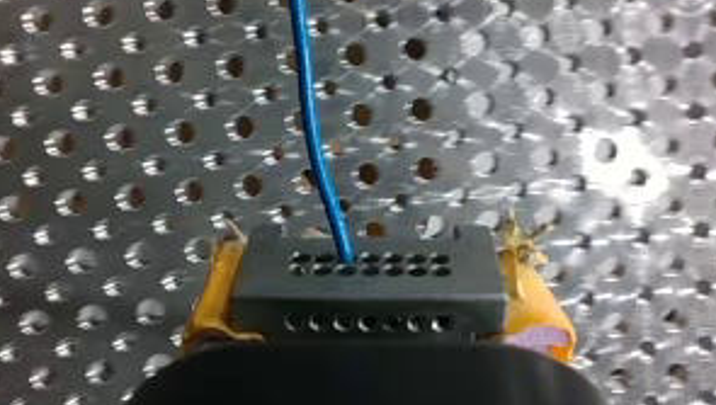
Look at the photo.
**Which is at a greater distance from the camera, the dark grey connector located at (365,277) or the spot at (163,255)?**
spot at (163,255)

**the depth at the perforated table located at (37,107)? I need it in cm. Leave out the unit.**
24.2

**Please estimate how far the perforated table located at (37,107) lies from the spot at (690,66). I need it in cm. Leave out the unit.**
21.4

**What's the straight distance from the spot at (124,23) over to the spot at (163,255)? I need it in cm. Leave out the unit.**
7.7

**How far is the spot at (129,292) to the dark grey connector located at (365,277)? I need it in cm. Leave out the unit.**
15.7

